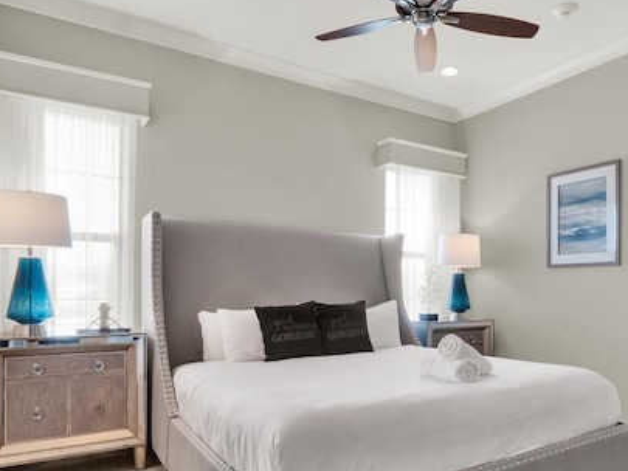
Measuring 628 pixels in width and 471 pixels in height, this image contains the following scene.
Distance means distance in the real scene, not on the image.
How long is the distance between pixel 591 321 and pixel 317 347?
2098 millimetres

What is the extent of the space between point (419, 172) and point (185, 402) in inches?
124

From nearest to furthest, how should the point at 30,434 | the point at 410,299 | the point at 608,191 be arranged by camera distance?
the point at 30,434 → the point at 608,191 → the point at 410,299

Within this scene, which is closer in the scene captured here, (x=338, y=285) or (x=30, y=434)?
(x=30, y=434)

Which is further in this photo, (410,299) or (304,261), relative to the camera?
(410,299)

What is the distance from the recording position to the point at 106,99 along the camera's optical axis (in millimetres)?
3638

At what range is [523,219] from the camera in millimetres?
4373

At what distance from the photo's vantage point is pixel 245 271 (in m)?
3.77

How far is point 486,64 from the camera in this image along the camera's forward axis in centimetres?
411

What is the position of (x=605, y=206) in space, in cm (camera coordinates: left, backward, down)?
(-215, -365, -22)

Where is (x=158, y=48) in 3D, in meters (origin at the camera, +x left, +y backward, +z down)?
(1.05, -3.97, -1.28)

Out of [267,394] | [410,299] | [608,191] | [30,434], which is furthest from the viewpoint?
[410,299]

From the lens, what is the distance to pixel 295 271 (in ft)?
12.9

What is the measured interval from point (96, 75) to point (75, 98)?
0.67ft

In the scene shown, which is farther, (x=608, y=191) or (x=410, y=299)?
(x=410, y=299)

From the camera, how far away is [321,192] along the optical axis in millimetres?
4455

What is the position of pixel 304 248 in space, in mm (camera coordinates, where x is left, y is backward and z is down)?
(57, -4026, 110)

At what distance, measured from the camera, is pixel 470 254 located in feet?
14.5

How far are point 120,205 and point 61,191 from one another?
35 centimetres

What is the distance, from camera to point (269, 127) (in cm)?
430

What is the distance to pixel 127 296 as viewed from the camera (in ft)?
12.1

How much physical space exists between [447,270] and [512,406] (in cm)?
302

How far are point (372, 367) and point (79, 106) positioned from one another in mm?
2455
